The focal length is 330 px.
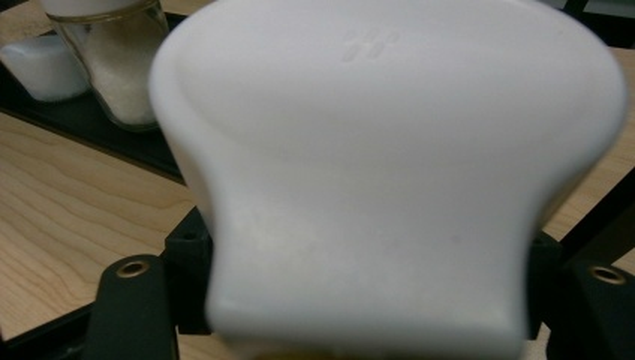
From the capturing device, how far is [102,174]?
0.579 feet

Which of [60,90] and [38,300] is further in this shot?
[60,90]

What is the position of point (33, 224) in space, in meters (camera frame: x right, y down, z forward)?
(-0.137, 0.021, 0.156)

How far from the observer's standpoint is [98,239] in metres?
0.15

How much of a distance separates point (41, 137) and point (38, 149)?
0.46 inches

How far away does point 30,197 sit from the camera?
168 millimetres

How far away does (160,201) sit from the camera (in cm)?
16.3

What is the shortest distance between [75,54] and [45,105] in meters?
0.06

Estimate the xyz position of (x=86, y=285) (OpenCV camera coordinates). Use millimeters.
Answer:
(-97, 44, 136)

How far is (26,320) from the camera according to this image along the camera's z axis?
0.417 feet

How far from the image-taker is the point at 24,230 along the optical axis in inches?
6.09

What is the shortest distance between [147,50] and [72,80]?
0.241 feet

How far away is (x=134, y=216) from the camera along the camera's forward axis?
0.16 metres

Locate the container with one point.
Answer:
(390, 171)

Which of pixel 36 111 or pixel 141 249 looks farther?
pixel 36 111

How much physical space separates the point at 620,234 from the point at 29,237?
22.6 centimetres

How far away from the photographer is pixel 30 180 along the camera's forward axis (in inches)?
6.96
